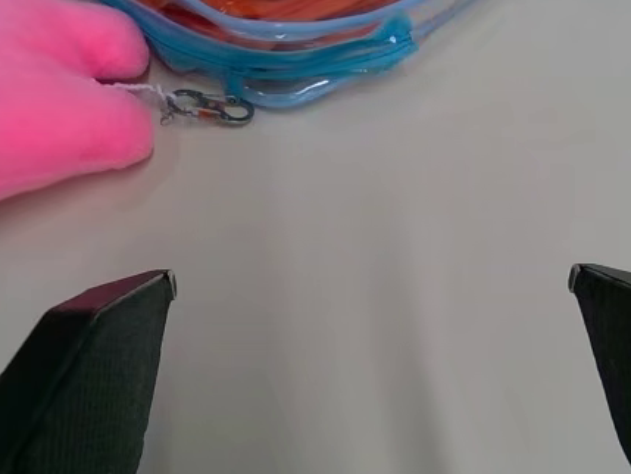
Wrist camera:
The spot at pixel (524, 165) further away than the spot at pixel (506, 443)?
yes

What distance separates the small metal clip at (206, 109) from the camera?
9.2 inches

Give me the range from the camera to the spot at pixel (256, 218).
8.4 inches

